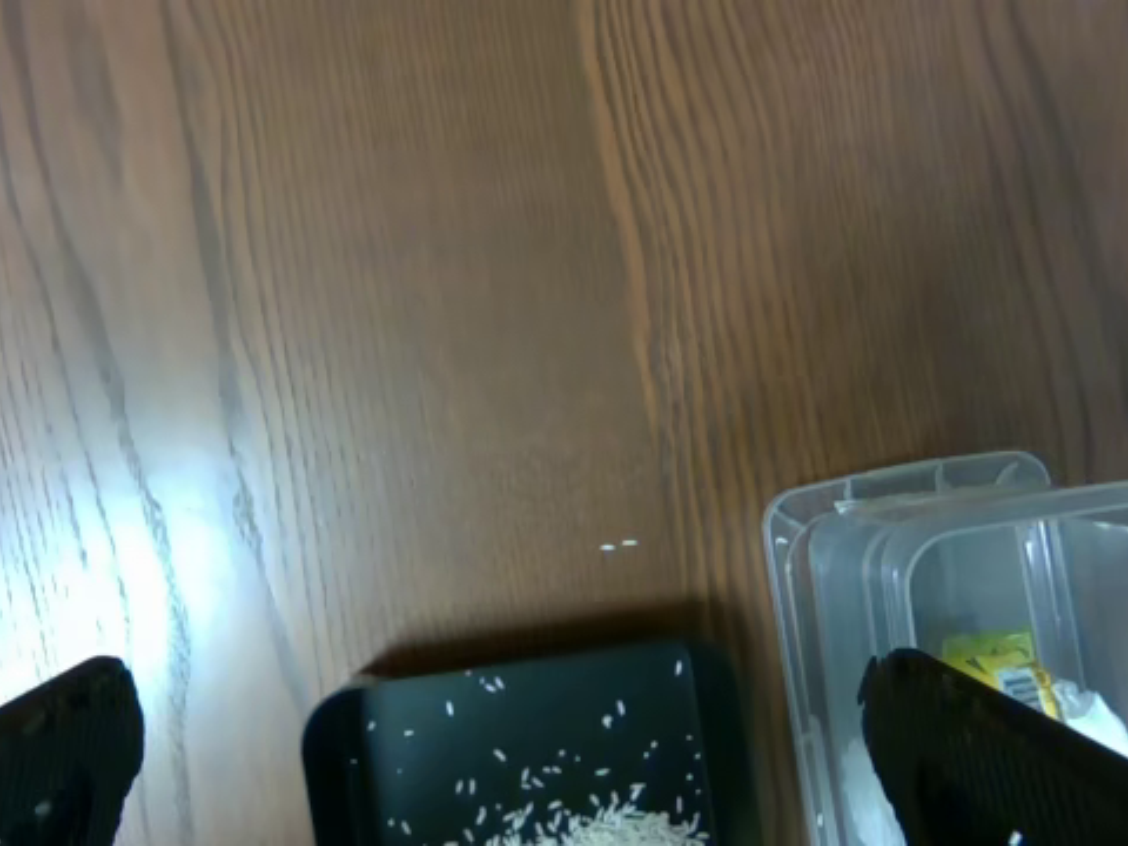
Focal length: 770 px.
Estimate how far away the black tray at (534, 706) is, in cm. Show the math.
Real span ≈ 20.8 cm
Opposite edges: (304, 745), (743, 742)
Span in the image = √((743 - 304)² + (745 - 742)²) = 439 px
Depth = focal length · real span / span in the image = 770 · 20.8 / 439 = 36.5 cm
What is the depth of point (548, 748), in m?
0.362
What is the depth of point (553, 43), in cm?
36.6
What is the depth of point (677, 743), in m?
0.364
